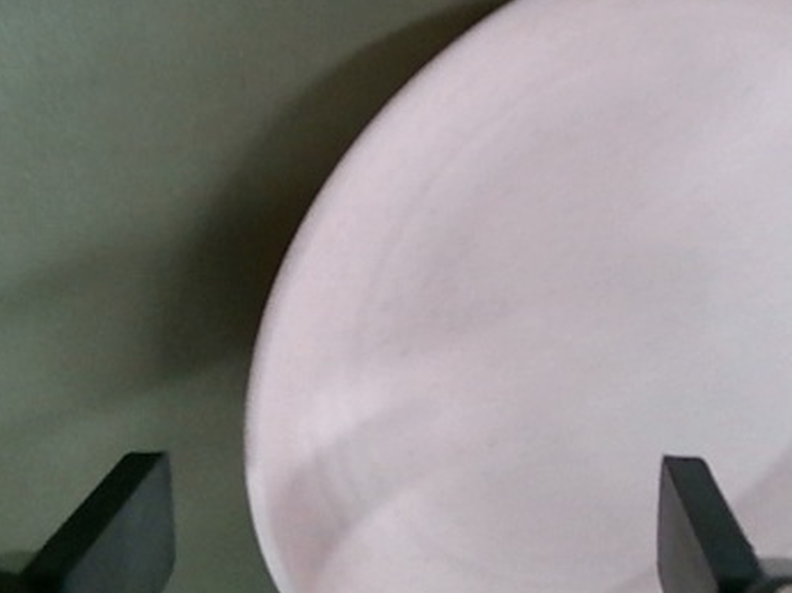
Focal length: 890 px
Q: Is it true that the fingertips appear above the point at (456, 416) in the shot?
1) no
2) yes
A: 1)
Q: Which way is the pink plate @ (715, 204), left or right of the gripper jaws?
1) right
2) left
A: 1)
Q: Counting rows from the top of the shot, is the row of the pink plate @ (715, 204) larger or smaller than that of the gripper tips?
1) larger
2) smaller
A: 2)
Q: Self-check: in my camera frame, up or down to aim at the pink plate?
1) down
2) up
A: 2)
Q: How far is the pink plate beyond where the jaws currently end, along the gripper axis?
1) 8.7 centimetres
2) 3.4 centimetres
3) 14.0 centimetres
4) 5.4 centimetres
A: 4)
